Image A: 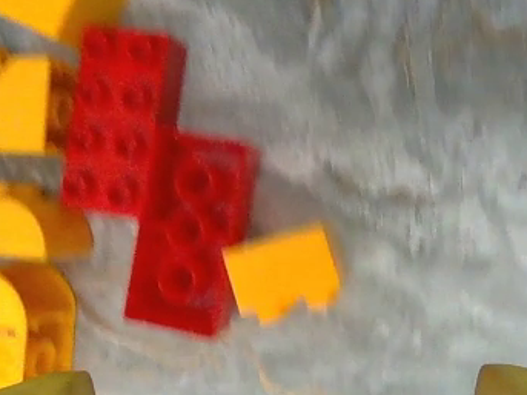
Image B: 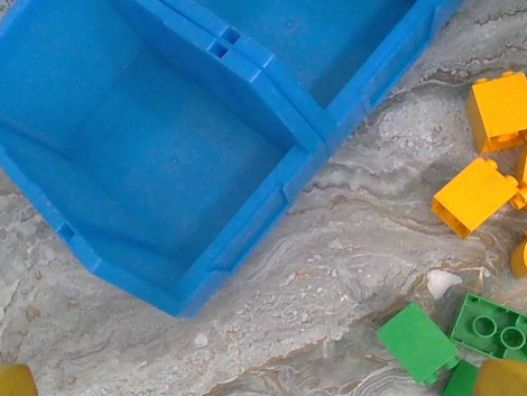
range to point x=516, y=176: 29.0 cm.
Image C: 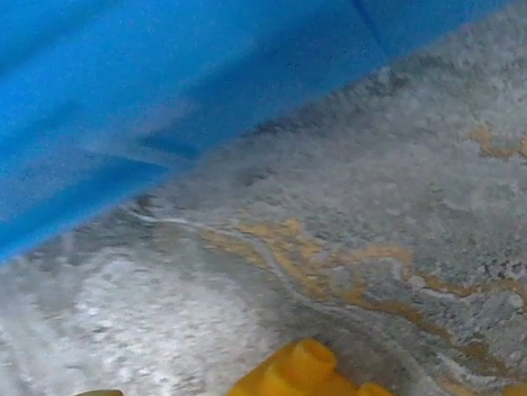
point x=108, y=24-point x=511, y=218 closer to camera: Point x=108, y=24.
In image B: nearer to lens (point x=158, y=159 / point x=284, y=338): Point x=284, y=338.
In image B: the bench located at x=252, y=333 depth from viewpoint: 32.3 cm.
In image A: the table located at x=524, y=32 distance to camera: 19.3 cm.
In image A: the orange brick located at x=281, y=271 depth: 17.9 cm.
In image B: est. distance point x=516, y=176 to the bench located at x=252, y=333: 20.9 cm.
